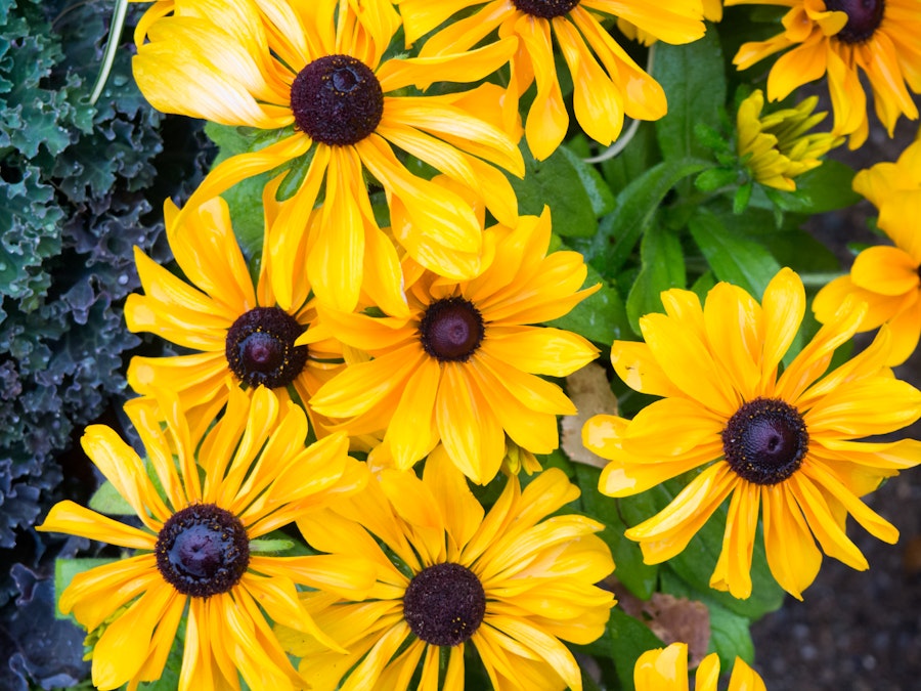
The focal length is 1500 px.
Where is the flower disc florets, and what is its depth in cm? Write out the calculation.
Position in the image: (203, 550)
Endpoints: (157, 567), (246, 534)
Size in the image = √((246 - 157)² + (567 - 534)²) = 95 px
Real size ≈ 2.1 cm
Distance from the camera = focal length × real size / size in the image = 1500 × 2.1 / 95 = 33.2 cm
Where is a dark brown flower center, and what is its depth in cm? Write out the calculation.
Position in the image: (337, 100)
Endpoints: (291, 85), (381, 116)
Size in the image = √((381 - 291)² + (116 - 85)²) = 95 px
Real size ≈ 2.0 cm
Distance from the camera = focal length × real size / size in the image = 1500 × 2.0 / 95 = 31.6 cm
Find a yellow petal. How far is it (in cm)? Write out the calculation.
Position in the image: (788, 542)
Endpoints: (774, 485), (801, 599)
Size in the image = √((801 - 774)² + (599 - 485)²) = 117 px
Real size ≈ 2.7 cm
Distance from the camera = focal length × real size / size in the image = 1500 × 2.7 / 117 = 34.6 cm
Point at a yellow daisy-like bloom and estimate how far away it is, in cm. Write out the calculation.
Position in the image: (467, 357)
Endpoints: (350, 433), (585, 273)
Size in the image = √((585 - 350)² + (433 - 273)²) = 284 px
Real size ≈ 6.5 cm
Distance from the camera = focal length × real size / size in the image = 1500 × 6.5 / 284 = 34.3 cm
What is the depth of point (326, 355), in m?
0.36
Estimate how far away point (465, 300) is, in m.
0.34
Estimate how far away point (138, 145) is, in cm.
40.2
